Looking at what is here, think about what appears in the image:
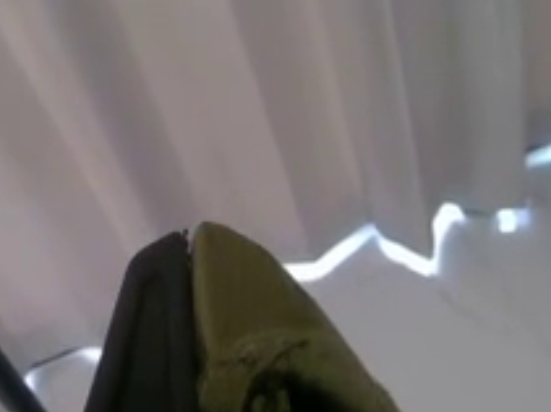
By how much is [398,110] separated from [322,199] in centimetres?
22.6

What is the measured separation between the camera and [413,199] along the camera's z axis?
4.917 feet

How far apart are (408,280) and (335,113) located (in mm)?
340

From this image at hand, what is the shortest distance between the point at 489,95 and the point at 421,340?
0.407 metres

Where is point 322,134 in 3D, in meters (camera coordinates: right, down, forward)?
(0.071, -0.113, 1.420)

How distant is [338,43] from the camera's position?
4.270 feet

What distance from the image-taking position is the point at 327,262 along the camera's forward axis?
159.2 cm

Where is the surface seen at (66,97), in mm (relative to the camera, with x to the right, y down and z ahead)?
(-294, -153, 1181)

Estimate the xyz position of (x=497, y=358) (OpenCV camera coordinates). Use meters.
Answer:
(0.347, 0.247, 1.410)

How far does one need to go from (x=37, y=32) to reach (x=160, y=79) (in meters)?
0.203

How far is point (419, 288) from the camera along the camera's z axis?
152.6cm

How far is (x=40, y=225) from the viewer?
1.323 metres

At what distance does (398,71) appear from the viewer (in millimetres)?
1322

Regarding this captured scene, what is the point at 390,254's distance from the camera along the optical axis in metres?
1.587

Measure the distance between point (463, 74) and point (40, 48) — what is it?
66.2 cm

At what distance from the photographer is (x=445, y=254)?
1569 millimetres

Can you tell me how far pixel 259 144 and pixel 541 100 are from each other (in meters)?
0.506

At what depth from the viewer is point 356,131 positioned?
142.7cm
